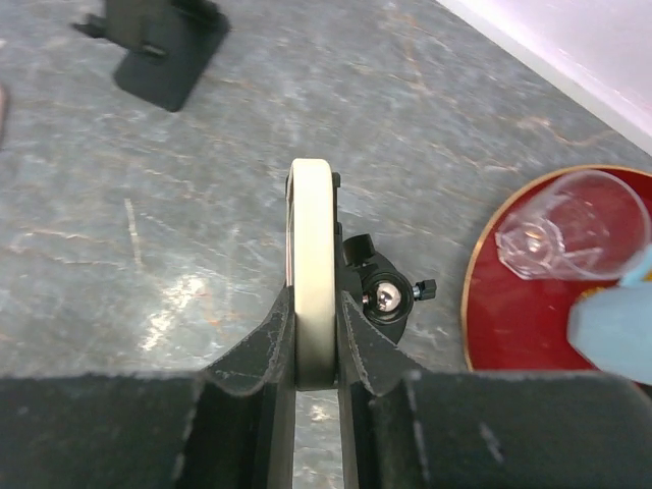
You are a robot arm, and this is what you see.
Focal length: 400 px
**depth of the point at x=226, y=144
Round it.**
38 cm

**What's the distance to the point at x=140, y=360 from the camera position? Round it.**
33 cm

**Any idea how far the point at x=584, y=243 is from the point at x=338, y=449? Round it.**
28 cm

